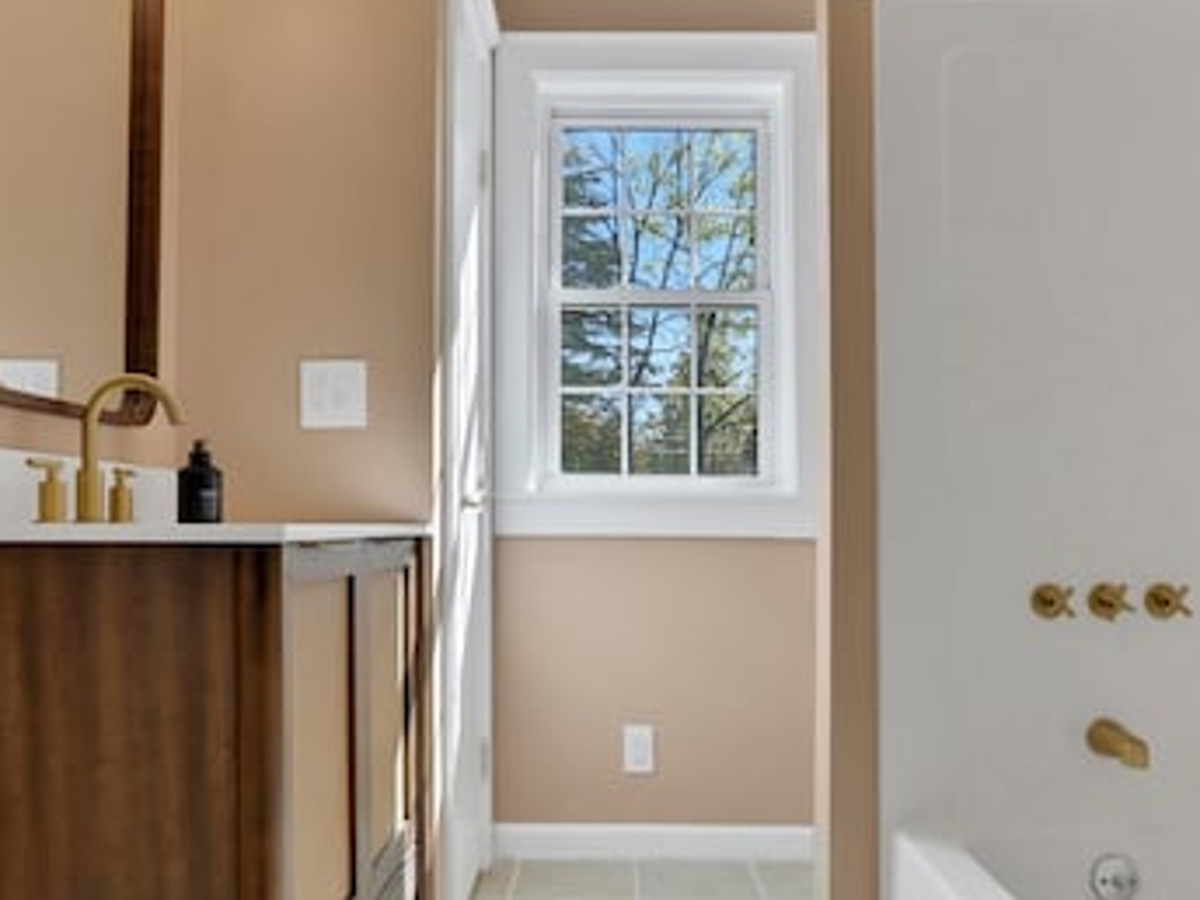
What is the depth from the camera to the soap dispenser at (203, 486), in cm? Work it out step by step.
Opposite edges: (200, 439), (200, 524)
True size across the line of sight ≈ 13.1 cm
Apparent size = 524 - 439 = 85 px
Focal length ≈ 1210 px
Distance from the camera = focal length * true size / apparent size = 1210 * 13.1 / 85 = 186.5 cm
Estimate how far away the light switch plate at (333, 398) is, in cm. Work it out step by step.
Opposite edges: (333, 358), (333, 430)
True size across the line of sight ≈ 14.0 cm
Apparent size = 430 - 358 = 72 px
Distance from the camera = focal length * true size / apparent size = 1210 * 14.0 / 72 = 235.3 cm
